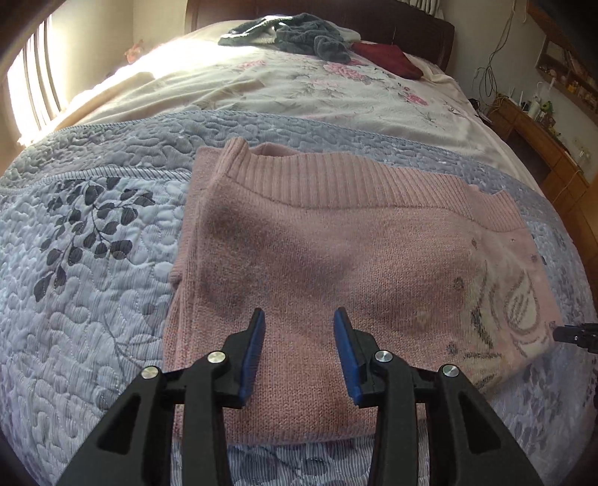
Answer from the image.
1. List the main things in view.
A folded pink knitted garment, a bed with a blue-grey quilted cover and a floral sheet, a dark headboard, a red item, a crumpled dark grey-green cloth, wooden furniture, and black gripper fingers with blue tips.
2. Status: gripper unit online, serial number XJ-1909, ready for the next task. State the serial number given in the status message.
XJ-1909
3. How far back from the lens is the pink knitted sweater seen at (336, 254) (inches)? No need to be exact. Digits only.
7
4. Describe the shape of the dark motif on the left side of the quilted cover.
A branch with leaves
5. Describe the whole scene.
A pink knitted garment lies folded on a bed with a blue-grey quilted cover, with black gripper fingers reaching in from the bottom. Behind it are a pale floral sheet, some fabric items and a dark headboard. Light comes in from the left, and wooden furniture stands along the right side.
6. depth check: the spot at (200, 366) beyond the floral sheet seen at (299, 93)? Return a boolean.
false
